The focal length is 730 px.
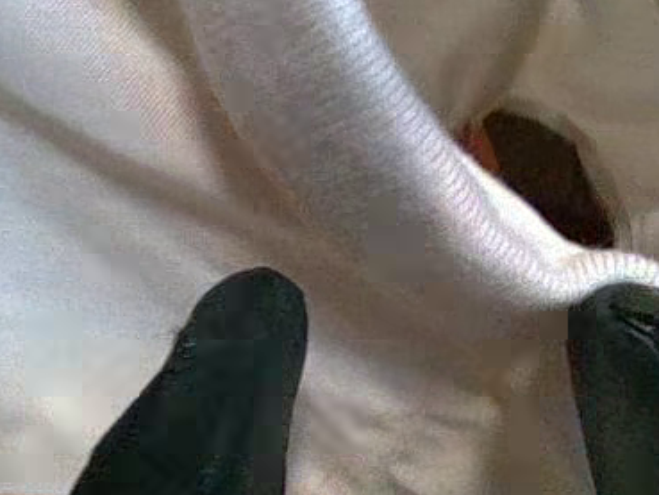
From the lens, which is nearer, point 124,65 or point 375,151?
point 375,151

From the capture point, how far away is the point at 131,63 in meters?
0.122

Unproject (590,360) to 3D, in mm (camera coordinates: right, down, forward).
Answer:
(32, 14, 87)

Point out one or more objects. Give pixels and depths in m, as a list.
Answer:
- ribbed collar [333,149]: 0.083 m

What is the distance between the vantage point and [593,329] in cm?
8.6

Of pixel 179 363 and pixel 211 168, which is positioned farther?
pixel 211 168

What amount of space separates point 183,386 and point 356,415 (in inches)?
2.47

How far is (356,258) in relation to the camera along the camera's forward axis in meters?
0.096

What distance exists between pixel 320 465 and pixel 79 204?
0.257 feet

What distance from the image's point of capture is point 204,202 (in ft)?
0.418

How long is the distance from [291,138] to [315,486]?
0.079m

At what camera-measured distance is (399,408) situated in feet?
0.416

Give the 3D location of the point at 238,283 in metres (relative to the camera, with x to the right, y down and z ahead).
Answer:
(-0.011, 0.004, 0.086)

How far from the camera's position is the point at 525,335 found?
0.100 metres

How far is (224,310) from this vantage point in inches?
3.26

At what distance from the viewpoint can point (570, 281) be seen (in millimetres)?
94

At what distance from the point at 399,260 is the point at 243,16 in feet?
0.117

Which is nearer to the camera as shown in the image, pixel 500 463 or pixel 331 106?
pixel 331 106
